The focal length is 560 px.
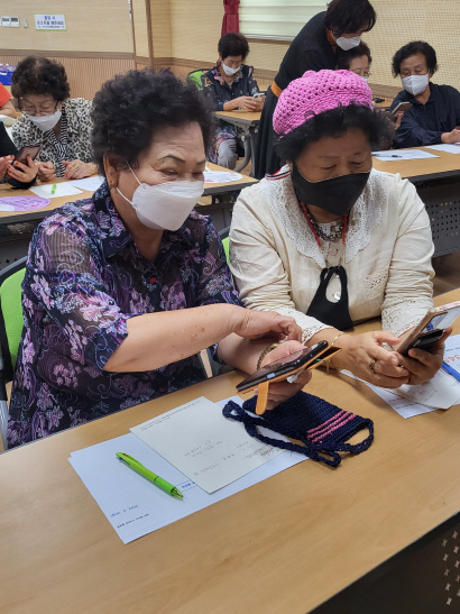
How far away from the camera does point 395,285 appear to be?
1.54 metres

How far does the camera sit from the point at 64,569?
30.3 inches

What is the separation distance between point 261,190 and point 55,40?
8.36 metres

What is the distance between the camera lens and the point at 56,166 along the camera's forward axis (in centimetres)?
307

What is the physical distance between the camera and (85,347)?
1.04 meters

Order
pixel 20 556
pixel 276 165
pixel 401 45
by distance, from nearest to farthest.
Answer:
pixel 20 556, pixel 276 165, pixel 401 45

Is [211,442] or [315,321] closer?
[211,442]

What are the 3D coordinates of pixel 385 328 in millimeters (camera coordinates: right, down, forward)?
(425, 58, 1501)

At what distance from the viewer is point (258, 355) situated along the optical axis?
1221mm

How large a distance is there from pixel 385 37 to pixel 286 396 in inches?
186

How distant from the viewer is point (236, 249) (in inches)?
59.8

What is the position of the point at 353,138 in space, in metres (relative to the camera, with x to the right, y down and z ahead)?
(0.31, -0.42, 1.38)

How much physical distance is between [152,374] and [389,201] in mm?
808

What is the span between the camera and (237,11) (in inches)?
261

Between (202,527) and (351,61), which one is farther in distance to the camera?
(351,61)

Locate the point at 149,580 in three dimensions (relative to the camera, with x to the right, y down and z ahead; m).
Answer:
(-0.11, 0.37, 0.75)

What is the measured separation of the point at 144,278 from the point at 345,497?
2.12 feet

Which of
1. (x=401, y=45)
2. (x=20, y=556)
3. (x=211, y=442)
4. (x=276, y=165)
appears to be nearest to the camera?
(x=20, y=556)

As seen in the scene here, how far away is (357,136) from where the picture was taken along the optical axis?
1378 millimetres

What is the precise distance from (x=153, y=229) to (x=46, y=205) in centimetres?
137

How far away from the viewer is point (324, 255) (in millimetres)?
1500

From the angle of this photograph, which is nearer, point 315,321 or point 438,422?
point 438,422

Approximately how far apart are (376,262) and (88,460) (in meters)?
0.93
